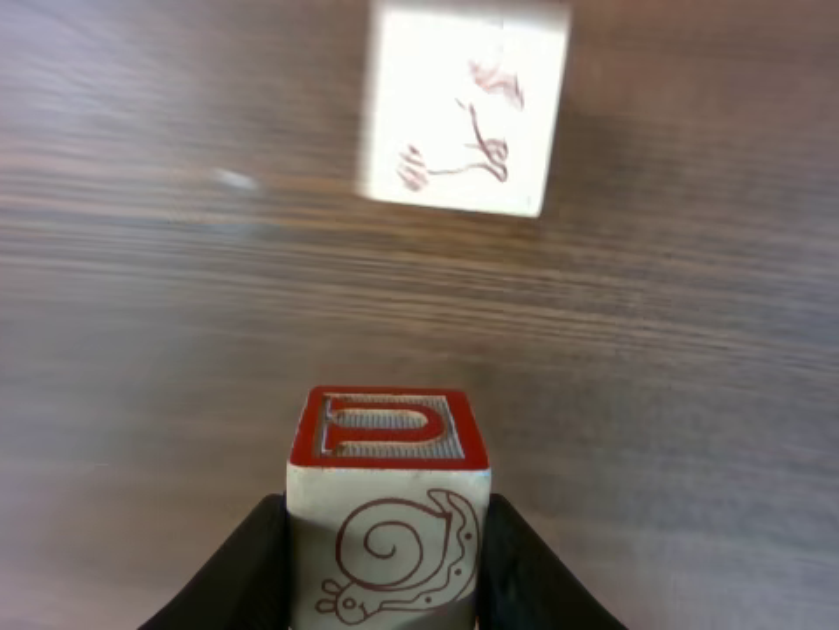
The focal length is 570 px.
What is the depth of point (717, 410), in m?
0.17
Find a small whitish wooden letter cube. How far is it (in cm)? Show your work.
Pixel: (388, 478)
Opposite edges: (287, 508), (485, 508)
Span in pixels = 485 - 287 = 198 px
Real span ~ 2.9 cm
Depth = focal length * real span / span in pixels = 570 * 2.9 / 198 = 8.3 cm
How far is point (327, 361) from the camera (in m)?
0.17
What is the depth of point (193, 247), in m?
0.17
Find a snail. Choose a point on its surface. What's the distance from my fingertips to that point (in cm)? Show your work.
Where the fingertips would meet: at (384, 521), depth ~ 9.5 cm
Snail: at (409, 576), depth ~ 8.6 cm
Ahead = object depth - fingertip depth = 8.6 - 9.5 = -0.9 cm
Right of the fingertips ~ 0.4 cm
Down from the fingertips ~ 0.5 cm
Straight-line distance = sqrt(ahead**2 + right**2 + down**2) = sqrt((-0.9)**2 + 0.4**2 + 0.5**2) = 1.1 cm
